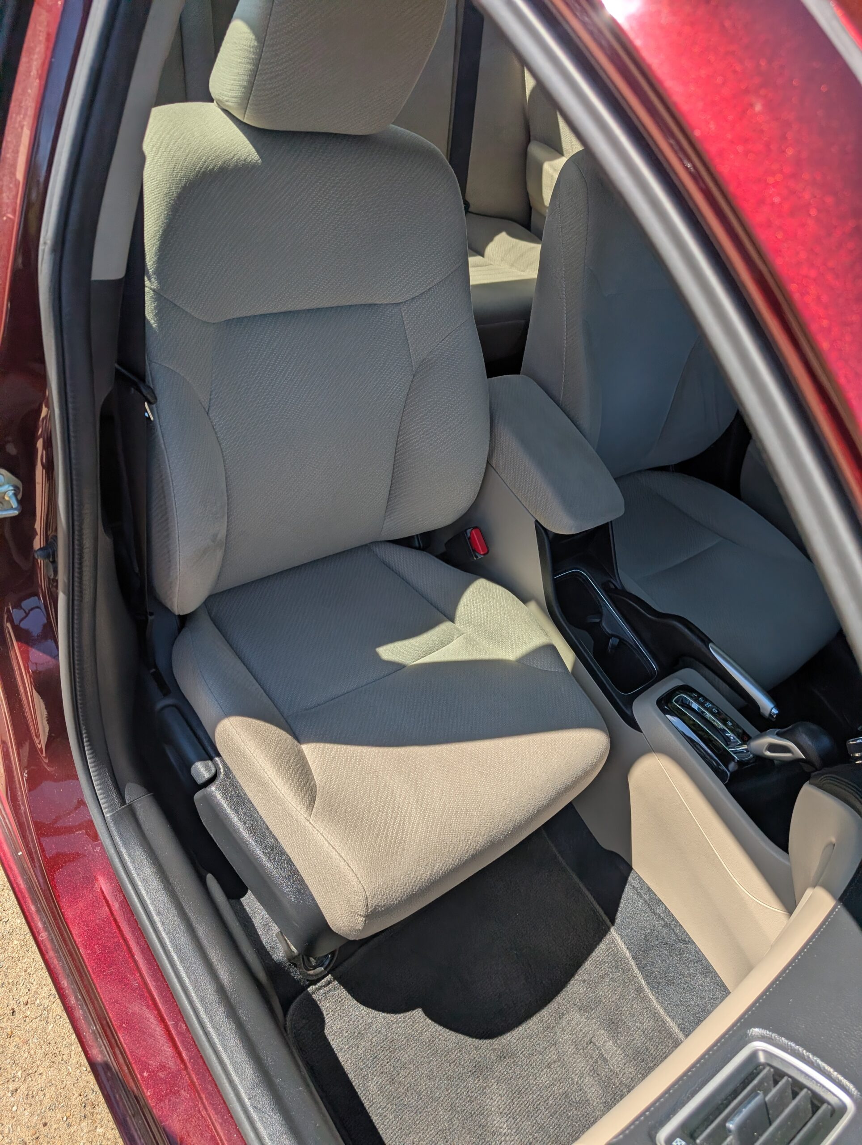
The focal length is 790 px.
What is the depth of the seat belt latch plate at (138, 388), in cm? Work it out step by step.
Edges: (116, 363), (154, 418)
Real span ≈ 6.9 cm
Span in pixels = sqrt((154 - 116)^2 + (418 - 363)^2) = 67 px
Distance from the camera = focal length * real span / span in pixels = 790 * 6.9 / 67 = 81.4 cm
